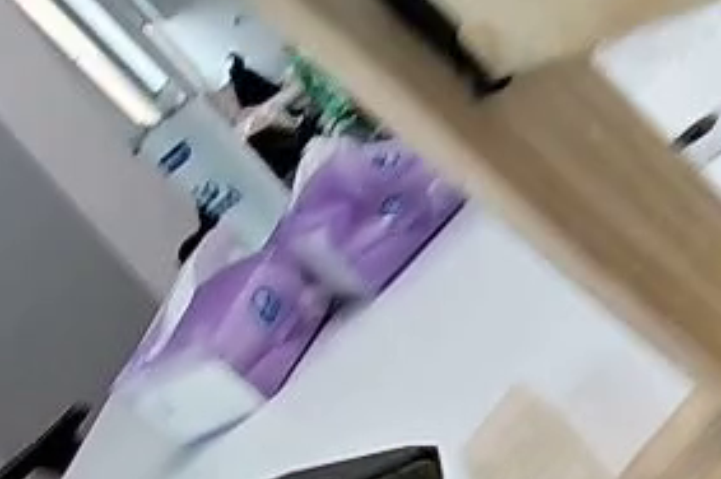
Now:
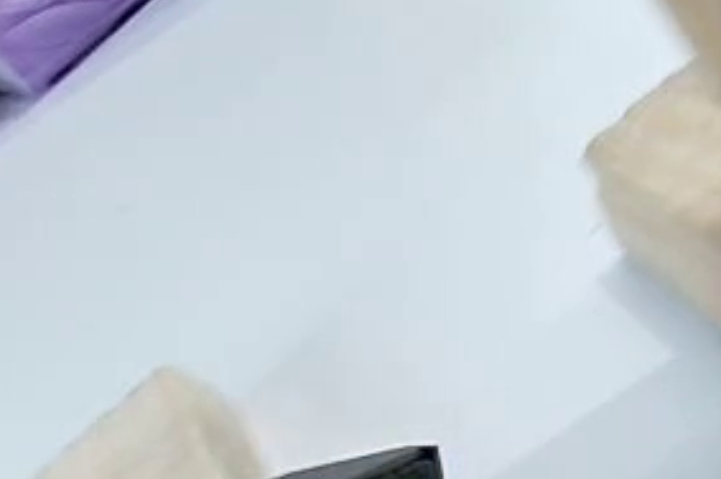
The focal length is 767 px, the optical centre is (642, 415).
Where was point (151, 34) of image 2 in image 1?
[448, 247]
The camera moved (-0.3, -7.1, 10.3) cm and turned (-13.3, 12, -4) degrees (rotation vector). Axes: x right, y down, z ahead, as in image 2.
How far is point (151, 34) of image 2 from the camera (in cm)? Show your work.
In image 1: (448, 247)
Lens distortion: small
Without the rotation = (448, 247) rotated by (13.3, -12, 4) degrees = (259, 0)
Shift in x = 259 − 151 = 108 px
Pixels from centre = 259 − 642 = -383 px
Depth = (focal length × move right − pixels from centre × move ahead) / shift = (767 × (-0.3) − (-383) × 10.3) / 108 = (-230.1 − (-3944.9)) / 108 = 3714.8 / 108 = 34.4 cm
